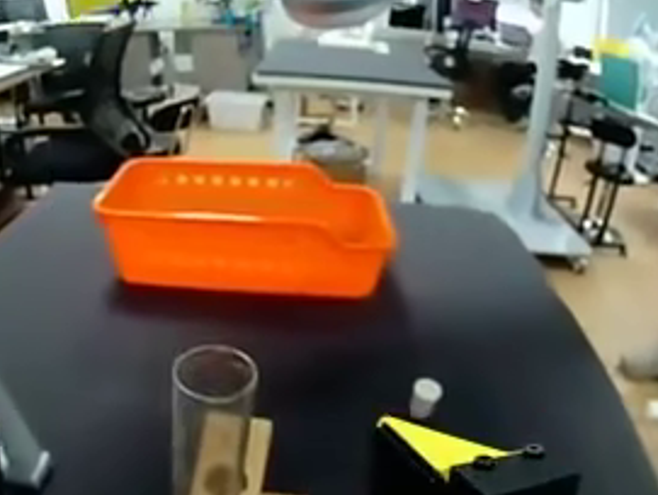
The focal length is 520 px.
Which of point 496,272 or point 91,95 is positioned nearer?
point 496,272

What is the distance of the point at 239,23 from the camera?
3585 millimetres

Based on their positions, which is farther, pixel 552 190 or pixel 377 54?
pixel 552 190

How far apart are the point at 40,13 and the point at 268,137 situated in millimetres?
3220

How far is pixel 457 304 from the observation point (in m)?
0.539

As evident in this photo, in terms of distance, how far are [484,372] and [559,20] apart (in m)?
2.135

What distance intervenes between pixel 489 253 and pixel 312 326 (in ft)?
0.951

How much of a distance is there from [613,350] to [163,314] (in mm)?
1858

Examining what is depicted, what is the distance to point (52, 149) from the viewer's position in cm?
164.4

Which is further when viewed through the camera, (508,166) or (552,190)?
(508,166)

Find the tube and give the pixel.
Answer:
(210,469)

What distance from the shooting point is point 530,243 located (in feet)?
7.344

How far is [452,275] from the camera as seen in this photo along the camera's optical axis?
1.938 ft

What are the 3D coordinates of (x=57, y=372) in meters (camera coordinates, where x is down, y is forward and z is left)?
(0.107, 0.373, 0.219)

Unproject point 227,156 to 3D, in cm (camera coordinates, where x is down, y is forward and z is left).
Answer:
(-56.8, 313.5, 62.4)

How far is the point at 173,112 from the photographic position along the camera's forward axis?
6.423ft

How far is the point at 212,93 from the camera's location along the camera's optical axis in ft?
12.048

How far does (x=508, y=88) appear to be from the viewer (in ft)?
15.242
